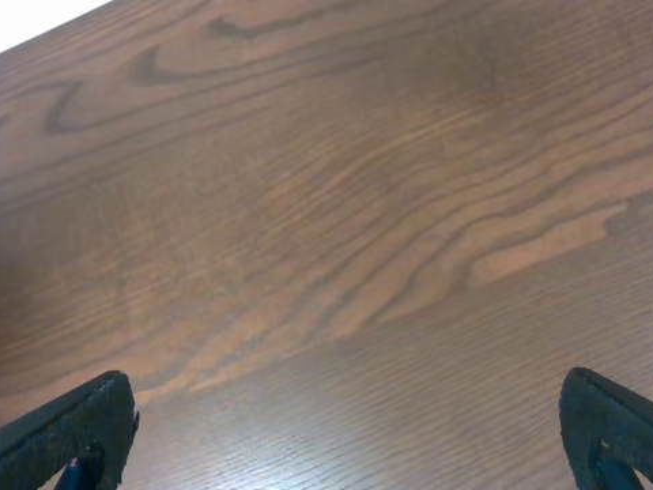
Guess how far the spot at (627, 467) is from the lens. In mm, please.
Somewhere near 79 millimeters.
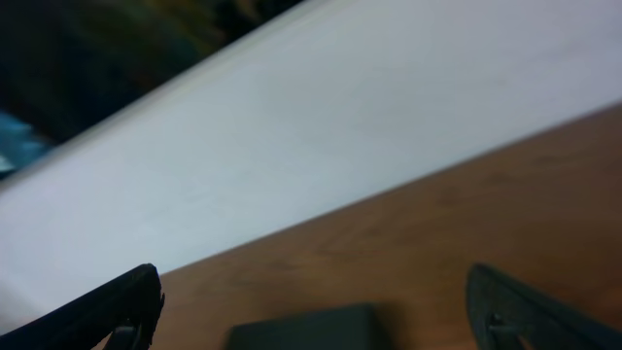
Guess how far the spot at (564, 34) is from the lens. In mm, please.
Somewhere near 498 millimeters.
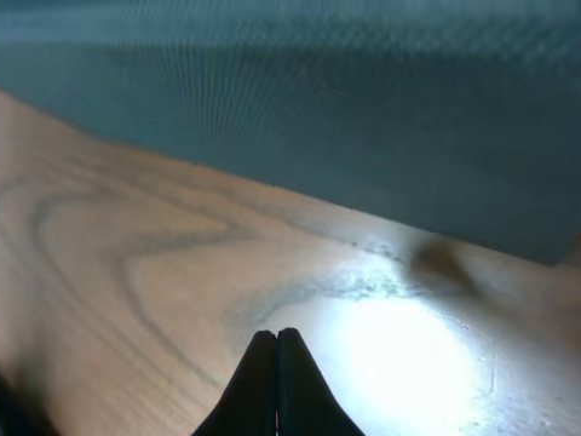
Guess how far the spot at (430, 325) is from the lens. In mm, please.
Somewhere near 115 millimeters.
